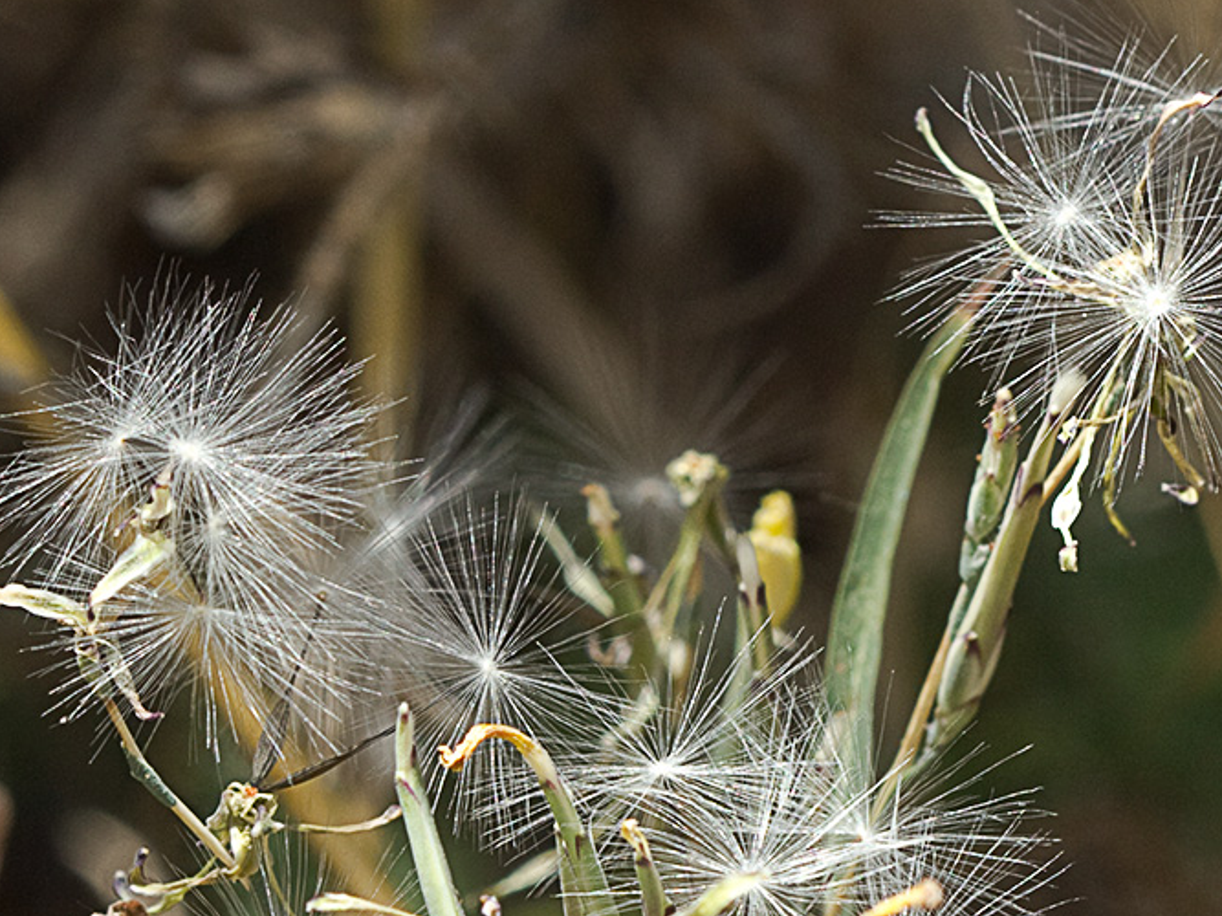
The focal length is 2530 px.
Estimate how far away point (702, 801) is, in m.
0.132
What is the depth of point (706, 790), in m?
0.132
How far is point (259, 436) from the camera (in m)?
0.136
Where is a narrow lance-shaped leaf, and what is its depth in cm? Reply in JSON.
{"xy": [883, 539], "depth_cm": 14.5}
